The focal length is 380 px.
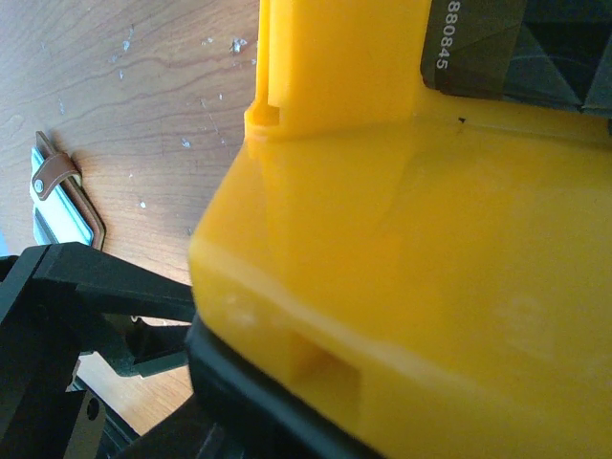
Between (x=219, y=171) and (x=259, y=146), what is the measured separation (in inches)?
3.25

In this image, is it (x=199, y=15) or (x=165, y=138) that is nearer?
(x=199, y=15)

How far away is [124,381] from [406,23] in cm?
40.1

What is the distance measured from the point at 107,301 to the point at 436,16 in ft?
0.41

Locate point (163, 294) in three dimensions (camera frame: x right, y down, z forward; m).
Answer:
(-0.048, 0.023, 0.127)

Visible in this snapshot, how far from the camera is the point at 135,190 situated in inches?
8.67

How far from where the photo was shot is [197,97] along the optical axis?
155mm

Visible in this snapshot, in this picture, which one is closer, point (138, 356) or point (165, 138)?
point (138, 356)

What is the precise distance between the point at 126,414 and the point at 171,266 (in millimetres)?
284

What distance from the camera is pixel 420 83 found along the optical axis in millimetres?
92

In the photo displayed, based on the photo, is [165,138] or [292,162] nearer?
[292,162]

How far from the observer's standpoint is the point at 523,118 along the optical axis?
84 millimetres

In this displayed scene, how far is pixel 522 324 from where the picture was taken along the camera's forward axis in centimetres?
4.5

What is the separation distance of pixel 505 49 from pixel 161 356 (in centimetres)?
15.2

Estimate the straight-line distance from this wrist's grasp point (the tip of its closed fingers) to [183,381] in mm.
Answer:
201

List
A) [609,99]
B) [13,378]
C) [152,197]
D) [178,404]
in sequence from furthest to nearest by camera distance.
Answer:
[178,404]
[152,197]
[13,378]
[609,99]

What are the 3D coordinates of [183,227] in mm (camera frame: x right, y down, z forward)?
(-64, 0, 195)

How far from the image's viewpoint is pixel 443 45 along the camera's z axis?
85 millimetres

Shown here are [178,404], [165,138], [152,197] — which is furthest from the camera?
[178,404]

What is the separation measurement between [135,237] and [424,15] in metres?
0.21

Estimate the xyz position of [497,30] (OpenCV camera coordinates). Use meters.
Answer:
(0.040, -0.041, 0.077)

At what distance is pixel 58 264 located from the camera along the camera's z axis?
0.404 ft

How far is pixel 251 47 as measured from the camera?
0.417 feet

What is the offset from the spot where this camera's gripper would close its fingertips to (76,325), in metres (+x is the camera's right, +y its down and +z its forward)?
(-0.083, 0.002, 0.037)

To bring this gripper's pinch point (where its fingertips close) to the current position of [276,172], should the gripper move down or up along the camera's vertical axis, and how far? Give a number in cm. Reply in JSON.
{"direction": "up", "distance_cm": 4.3}

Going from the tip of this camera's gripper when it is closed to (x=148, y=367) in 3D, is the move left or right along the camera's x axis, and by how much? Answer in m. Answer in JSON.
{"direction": "left", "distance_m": 0.066}

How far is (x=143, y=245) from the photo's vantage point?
0.23 meters
